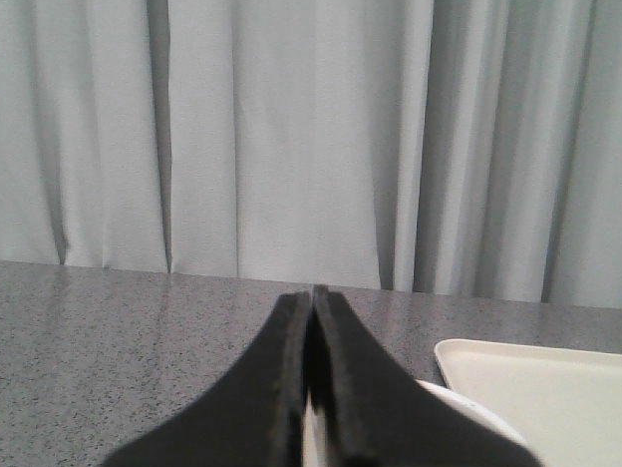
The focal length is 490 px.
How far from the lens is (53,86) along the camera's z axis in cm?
60.4

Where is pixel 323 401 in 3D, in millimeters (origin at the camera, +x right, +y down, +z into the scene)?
(2, 31, 93)

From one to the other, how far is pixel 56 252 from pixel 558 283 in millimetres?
684

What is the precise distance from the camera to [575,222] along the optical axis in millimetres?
673

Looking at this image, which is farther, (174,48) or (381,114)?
(381,114)

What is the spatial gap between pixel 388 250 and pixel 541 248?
0.661ft

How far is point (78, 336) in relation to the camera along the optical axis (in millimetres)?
439

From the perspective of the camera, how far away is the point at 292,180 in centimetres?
63.2

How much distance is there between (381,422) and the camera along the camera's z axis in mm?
65

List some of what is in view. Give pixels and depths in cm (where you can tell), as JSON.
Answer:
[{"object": "mug", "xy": [468, 411]}, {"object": "plate", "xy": [548, 394], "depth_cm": 39.6}]

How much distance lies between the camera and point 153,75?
0.602 metres

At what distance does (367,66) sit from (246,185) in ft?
0.704

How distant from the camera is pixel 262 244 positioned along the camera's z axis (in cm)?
65.1

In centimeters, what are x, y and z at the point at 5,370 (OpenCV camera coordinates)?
(-22.8, 10.2, 37.1)

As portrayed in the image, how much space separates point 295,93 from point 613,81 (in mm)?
410

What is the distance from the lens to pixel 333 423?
7.6cm

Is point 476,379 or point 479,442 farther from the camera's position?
point 476,379

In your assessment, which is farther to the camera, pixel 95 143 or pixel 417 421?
pixel 95 143
